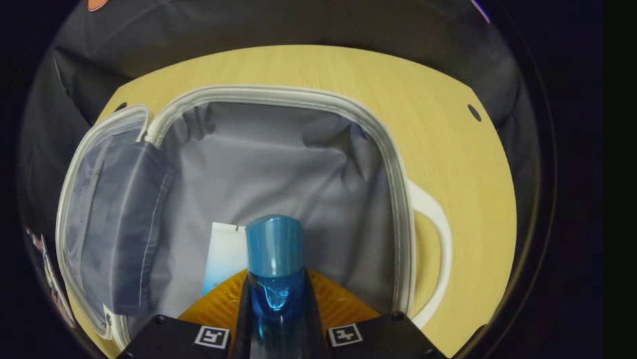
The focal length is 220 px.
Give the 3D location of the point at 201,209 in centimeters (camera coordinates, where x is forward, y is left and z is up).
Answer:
(21.1, 12.2, -3.5)

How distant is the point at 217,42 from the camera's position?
417mm

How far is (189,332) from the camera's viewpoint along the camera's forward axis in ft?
0.18

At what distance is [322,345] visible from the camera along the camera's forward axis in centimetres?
6.3

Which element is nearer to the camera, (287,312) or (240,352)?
(240,352)

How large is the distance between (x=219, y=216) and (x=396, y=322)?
198 mm

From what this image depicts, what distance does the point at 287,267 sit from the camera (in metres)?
0.11

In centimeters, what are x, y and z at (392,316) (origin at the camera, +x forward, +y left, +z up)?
(7.8, -3.7, -6.6)

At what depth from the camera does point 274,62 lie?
382 millimetres

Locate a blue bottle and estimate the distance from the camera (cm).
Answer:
[274,267], 10.9 cm

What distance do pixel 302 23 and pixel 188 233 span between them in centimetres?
53.2

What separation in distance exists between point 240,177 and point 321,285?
0.525 feet

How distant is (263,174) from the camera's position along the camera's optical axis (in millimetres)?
234

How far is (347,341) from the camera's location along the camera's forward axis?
0.06 metres

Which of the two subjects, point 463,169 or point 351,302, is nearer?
point 351,302

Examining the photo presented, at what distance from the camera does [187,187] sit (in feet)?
0.70

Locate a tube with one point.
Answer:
(223, 253)

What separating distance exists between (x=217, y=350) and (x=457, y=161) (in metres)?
0.34

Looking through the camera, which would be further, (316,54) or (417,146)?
(316,54)
